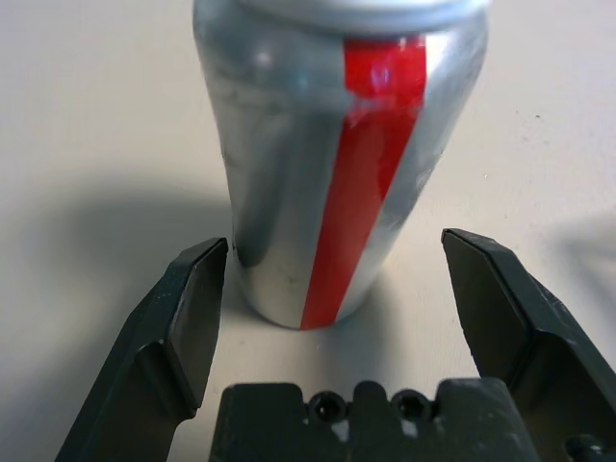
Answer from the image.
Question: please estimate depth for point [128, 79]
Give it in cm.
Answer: about 18.7 centimeters

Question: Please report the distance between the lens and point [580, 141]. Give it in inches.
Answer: about 7.8 inches

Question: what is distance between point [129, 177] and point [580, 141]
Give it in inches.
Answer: about 8.8 inches

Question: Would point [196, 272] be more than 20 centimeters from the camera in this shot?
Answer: no

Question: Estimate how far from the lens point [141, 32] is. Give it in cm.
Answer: about 21.0 centimeters

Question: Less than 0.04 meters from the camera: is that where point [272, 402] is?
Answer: no

